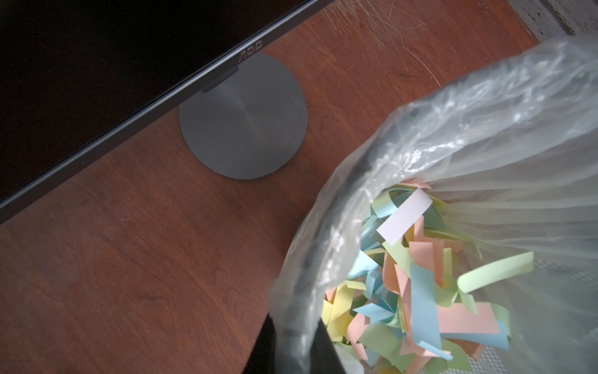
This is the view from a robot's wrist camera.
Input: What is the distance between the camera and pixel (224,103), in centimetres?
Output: 31.7 cm, roughly.
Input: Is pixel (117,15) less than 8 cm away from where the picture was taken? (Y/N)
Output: N
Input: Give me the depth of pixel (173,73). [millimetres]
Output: Close to 135 mm.
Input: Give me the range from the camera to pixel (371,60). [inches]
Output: Estimated at 14.0 in.
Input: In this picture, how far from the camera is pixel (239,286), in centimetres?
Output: Depth: 30.3 cm.
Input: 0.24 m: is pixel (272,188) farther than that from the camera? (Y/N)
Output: Y
